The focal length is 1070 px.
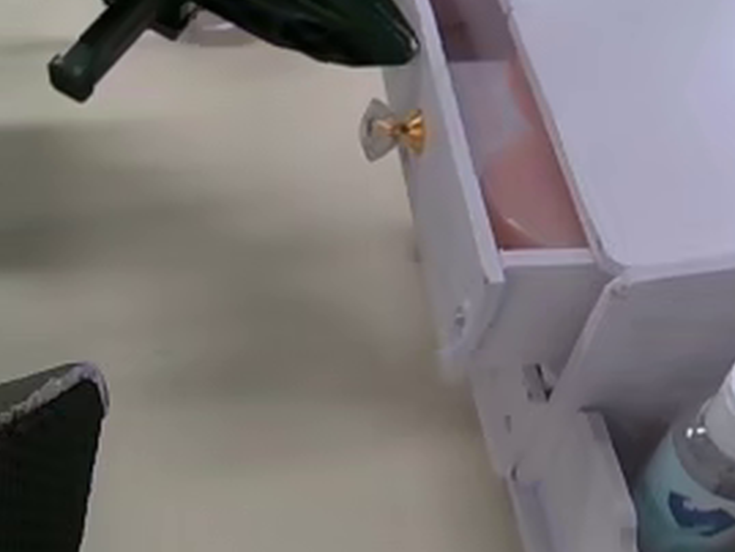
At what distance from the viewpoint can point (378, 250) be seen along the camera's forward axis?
1.347ft

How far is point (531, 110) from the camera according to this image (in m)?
0.328

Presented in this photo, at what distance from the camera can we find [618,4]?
1.085 ft

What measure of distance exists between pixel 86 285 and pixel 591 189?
7.59 inches

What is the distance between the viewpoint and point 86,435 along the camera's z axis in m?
0.099

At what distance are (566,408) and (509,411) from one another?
29mm

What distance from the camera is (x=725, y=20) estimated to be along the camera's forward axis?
333 mm

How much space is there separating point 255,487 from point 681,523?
0.446ft

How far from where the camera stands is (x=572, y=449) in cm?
30.7

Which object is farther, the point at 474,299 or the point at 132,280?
the point at 132,280

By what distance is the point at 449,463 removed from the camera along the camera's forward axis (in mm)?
361

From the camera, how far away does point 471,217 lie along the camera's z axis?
0.909 ft

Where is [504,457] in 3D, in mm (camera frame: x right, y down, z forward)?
(44, 58, 341)

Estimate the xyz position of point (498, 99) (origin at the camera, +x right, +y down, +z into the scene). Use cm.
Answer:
(4.1, -5.5, 33.3)

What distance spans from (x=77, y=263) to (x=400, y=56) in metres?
0.149
